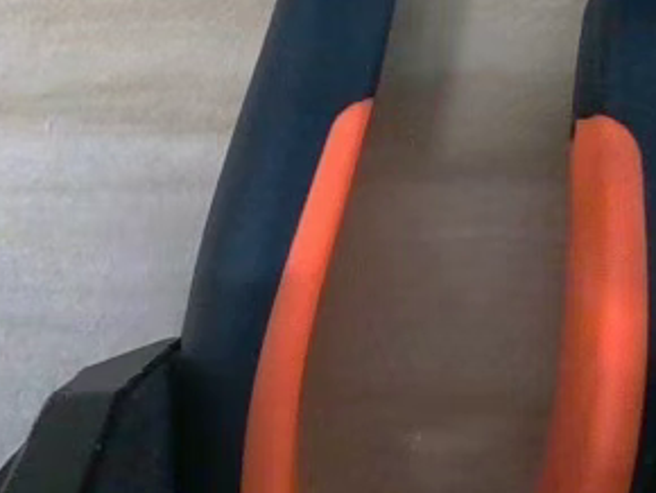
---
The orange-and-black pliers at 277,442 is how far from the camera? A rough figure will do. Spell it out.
nine centimetres

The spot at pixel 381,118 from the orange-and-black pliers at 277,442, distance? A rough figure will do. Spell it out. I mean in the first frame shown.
four centimetres

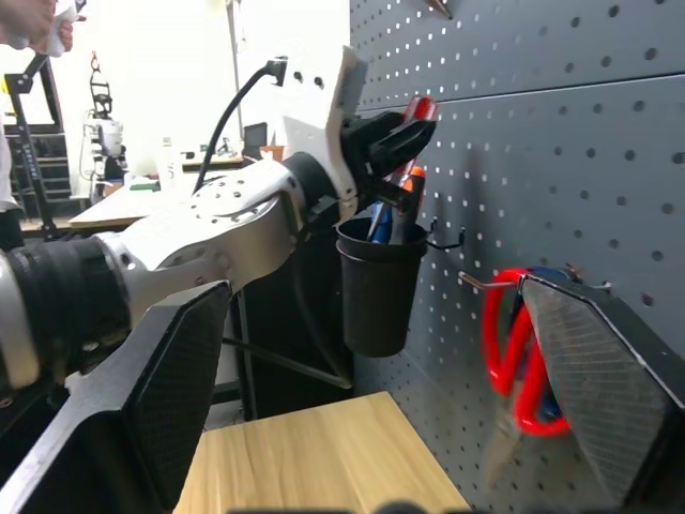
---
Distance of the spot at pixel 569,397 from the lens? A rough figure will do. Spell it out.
nine centimetres

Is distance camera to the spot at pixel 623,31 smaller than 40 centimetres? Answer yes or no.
yes

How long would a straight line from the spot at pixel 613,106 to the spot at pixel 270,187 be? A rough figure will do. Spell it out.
nineteen centimetres

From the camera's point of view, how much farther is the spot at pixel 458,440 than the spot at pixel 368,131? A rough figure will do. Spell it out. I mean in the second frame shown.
fourteen centimetres

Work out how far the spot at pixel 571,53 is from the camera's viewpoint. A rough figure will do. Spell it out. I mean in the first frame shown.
eleven centimetres

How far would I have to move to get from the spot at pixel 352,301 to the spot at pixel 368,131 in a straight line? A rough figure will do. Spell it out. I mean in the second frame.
sixteen centimetres

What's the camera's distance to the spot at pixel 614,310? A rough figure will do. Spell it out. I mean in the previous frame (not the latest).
nine centimetres

